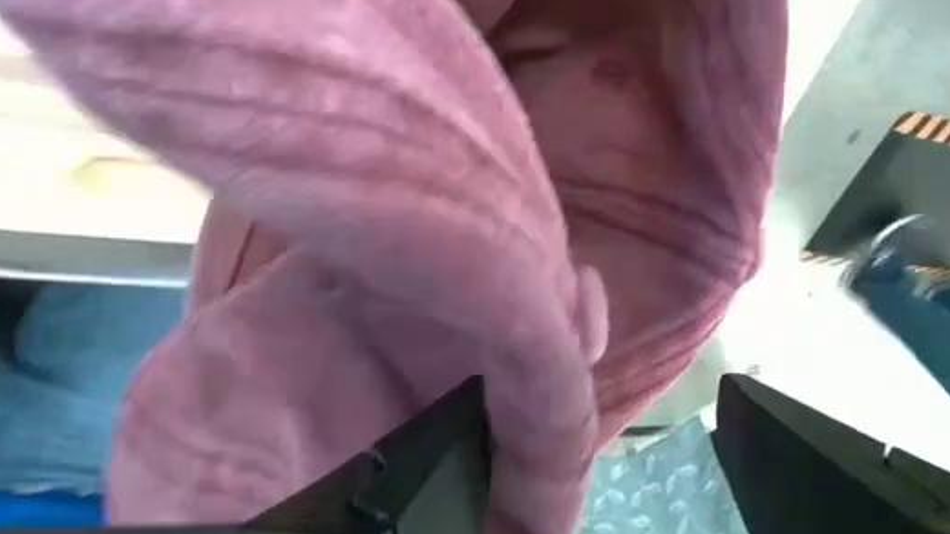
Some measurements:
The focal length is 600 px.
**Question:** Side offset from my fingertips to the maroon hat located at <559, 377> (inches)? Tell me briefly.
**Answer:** It's 0.4 inches left.

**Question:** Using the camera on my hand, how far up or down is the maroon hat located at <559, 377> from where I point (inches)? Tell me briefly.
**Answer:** A correction of 0.5 inches up.

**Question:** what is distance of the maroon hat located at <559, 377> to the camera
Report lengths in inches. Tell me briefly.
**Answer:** Depth: 3.5 inches.

